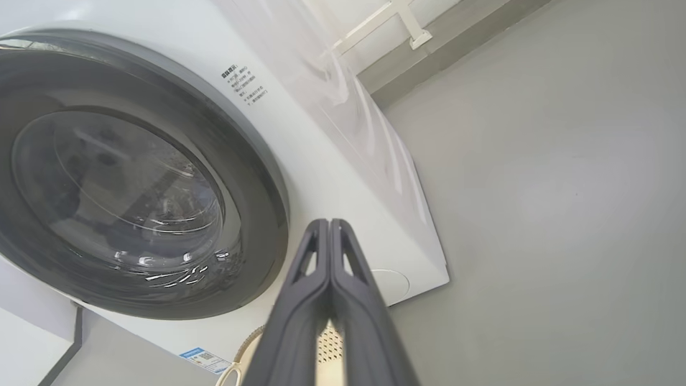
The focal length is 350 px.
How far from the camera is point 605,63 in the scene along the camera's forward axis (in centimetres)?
70.1

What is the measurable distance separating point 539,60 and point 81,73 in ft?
2.96

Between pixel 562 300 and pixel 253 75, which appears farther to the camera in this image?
pixel 562 300

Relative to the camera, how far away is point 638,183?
1.687 feet

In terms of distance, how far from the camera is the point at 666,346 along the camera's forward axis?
0.39 metres

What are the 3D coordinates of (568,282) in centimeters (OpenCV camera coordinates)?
(29.6, 11.8, 48.7)

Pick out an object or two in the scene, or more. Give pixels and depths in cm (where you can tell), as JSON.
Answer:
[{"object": "washing machine", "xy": [320, 151], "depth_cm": 41.7}, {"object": "blue sticker", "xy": [204, 360], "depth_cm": 73.1}, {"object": "round cap", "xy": [391, 284], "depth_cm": 57.4}, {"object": "glass window", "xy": [120, 195]}, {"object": "printed label", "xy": [240, 85], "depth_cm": 36.4}, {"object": "cream basket", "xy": [330, 352]}]

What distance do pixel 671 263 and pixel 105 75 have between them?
2.161ft

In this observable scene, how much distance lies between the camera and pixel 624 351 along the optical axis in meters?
0.41

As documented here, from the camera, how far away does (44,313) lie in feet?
4.88

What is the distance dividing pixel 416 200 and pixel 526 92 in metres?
0.39

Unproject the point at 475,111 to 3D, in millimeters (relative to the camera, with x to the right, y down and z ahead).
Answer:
(311, -194, 847)

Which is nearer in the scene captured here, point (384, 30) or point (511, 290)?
point (511, 290)

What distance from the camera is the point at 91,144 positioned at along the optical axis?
1.355 ft

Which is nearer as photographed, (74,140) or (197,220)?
(74,140)

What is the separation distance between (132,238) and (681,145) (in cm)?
82.7

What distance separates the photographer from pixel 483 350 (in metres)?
0.50

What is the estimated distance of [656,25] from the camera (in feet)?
2.23
